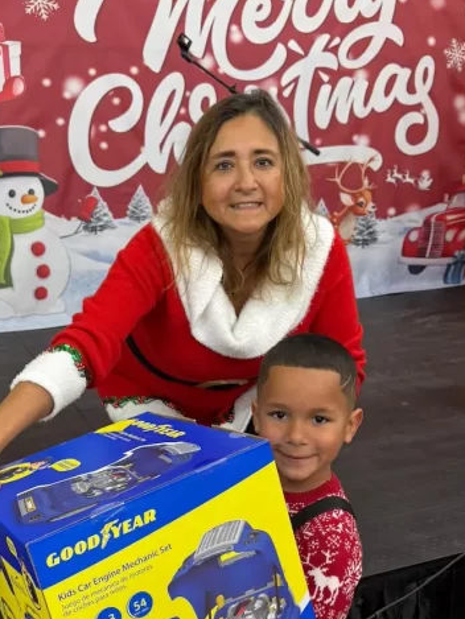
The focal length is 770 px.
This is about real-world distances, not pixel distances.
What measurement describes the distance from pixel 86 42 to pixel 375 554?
85.1 inches

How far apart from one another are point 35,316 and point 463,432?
1.70m

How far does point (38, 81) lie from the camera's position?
2873 mm

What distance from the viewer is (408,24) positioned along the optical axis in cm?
348

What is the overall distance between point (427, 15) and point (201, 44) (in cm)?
107

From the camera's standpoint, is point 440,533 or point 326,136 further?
point 326,136

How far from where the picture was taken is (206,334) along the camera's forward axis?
52.7 inches

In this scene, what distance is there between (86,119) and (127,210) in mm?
377

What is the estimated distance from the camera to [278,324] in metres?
1.33

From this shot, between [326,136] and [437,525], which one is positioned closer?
[437,525]

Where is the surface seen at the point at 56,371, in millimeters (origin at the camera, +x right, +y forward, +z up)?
(-242, 1045, -85)

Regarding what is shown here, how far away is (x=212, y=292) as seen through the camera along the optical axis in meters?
1.31

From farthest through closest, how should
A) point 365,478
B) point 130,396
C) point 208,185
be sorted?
point 365,478 > point 130,396 > point 208,185

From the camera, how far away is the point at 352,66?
11.2ft

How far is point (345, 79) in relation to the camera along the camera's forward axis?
3416mm

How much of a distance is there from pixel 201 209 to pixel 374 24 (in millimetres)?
2409

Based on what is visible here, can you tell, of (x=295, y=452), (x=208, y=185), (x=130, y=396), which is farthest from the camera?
(x=130, y=396)

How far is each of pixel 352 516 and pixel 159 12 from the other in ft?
8.12

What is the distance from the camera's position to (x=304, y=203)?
1347 mm

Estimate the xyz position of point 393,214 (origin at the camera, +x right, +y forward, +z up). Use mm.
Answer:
(747, 3699, 436)

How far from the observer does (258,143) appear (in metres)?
1.25

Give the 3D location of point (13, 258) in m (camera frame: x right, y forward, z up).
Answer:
(-0.84, 2.98, 0.20)

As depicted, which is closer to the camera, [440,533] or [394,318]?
[440,533]
